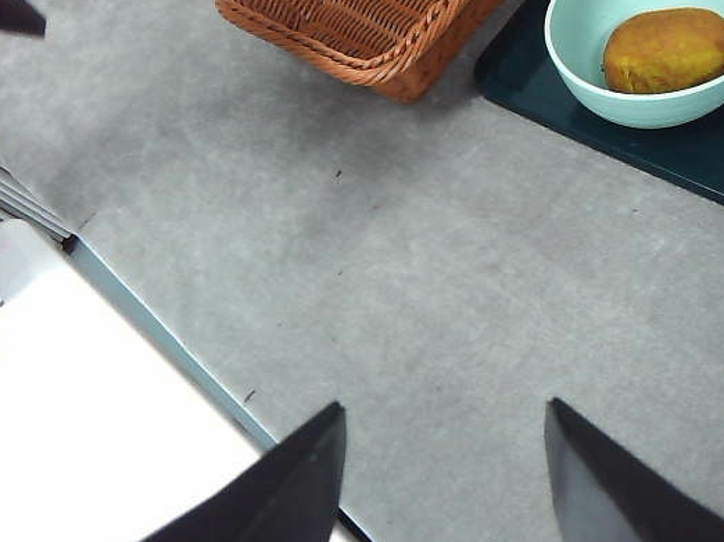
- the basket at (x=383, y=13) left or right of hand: left
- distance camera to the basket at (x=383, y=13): 473 mm
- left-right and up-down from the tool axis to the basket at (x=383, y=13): 45 mm to the left and 83 mm up
